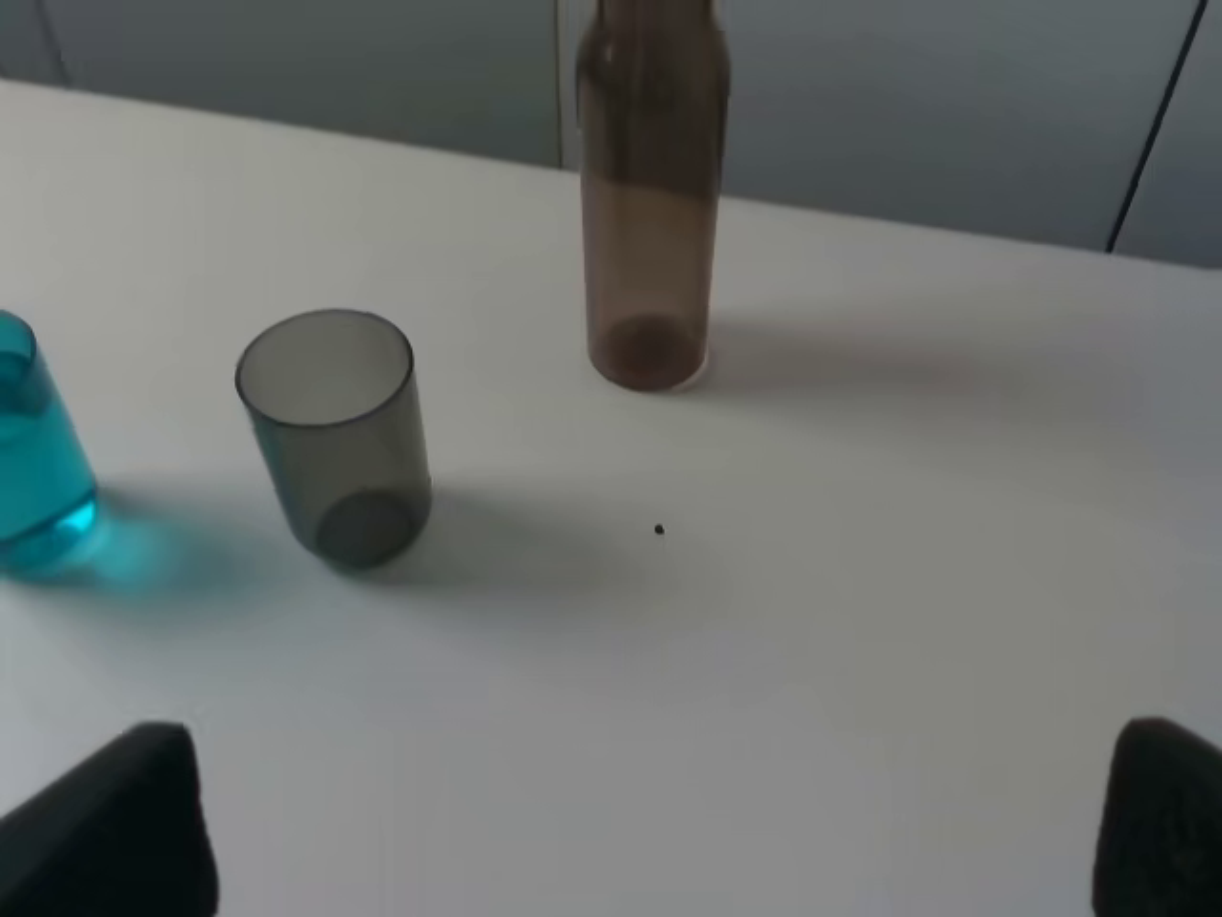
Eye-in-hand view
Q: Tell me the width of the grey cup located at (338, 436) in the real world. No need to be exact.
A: The width across the grey cup located at (338, 436) works out to 6 cm.
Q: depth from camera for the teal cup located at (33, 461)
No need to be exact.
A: The teal cup located at (33, 461) has a depth from the camera of 42 cm.
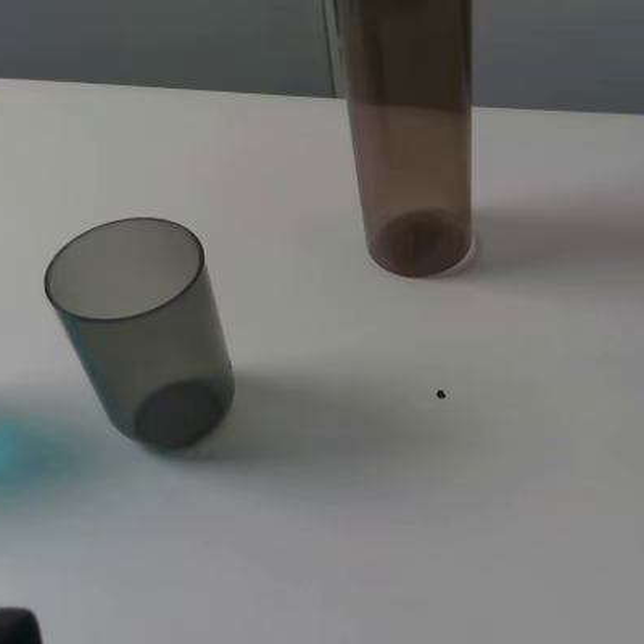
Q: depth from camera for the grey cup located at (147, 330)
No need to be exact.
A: The grey cup located at (147, 330) has a depth from the camera of 37 cm.
